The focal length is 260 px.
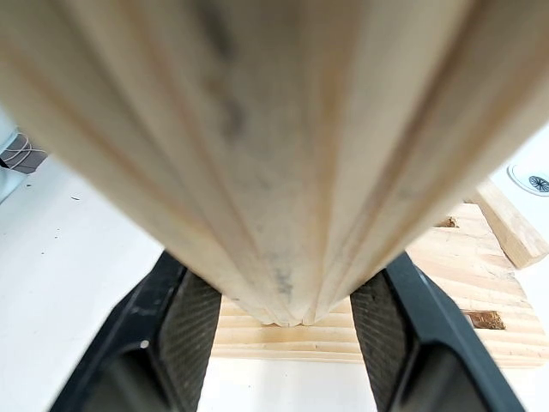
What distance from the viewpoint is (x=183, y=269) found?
0.064m

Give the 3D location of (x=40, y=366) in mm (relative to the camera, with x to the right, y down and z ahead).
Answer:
(-159, 102, 170)

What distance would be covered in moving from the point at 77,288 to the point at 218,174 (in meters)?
0.223

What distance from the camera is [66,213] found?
0.243 metres

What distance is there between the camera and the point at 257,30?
0.115 feet

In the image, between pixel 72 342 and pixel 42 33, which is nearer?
pixel 42 33

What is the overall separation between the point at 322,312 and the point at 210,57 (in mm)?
76

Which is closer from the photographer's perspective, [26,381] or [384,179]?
[384,179]

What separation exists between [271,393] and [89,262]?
176 mm

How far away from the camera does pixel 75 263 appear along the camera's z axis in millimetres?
214

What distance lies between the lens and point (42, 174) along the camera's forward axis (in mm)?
270

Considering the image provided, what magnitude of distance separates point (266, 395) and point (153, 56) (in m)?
0.189

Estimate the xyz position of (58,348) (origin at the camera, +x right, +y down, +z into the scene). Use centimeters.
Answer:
(-15.2, 9.2, 17.7)

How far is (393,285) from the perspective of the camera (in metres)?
0.061

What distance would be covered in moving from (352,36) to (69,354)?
0.784 feet

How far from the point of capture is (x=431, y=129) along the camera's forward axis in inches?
1.72

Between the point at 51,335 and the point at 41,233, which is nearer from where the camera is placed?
the point at 51,335

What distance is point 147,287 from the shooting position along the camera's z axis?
6.1 centimetres

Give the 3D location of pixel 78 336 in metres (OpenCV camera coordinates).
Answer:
(-0.142, 0.086, 0.182)

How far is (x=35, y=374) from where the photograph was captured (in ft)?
0.548

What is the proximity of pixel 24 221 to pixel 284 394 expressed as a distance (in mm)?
268

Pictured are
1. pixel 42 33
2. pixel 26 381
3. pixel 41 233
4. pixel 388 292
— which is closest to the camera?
pixel 42 33

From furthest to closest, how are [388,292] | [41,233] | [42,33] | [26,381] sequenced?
[41,233]
[26,381]
[388,292]
[42,33]
